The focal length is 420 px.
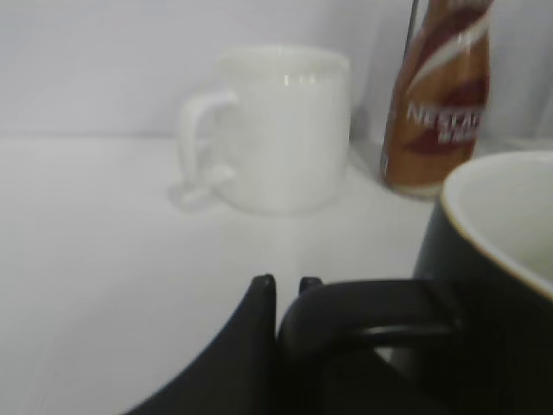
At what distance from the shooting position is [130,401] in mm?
152

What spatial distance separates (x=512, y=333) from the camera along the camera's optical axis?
6.2 centimetres

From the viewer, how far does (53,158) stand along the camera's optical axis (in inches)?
12.45

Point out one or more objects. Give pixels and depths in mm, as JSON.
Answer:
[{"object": "mug handle", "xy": [371, 316], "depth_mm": 72}]

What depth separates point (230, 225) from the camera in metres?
0.249

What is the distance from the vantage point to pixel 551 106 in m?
0.372

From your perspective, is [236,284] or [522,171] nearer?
[522,171]

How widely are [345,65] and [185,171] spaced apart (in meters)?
0.112

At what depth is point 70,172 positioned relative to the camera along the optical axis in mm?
299

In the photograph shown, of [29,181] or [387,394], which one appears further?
[29,181]

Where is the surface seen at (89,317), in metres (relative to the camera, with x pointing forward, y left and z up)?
(0.185, 0.081, -0.054)

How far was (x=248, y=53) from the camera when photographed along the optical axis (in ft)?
0.925

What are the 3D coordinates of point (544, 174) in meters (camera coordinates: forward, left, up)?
(0.107, -0.067, 0.005)

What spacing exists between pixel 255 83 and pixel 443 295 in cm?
16.8

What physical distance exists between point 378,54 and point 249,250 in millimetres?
203

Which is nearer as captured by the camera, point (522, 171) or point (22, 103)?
point (522, 171)

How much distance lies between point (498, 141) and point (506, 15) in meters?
0.103

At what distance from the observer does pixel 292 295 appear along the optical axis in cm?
20.0
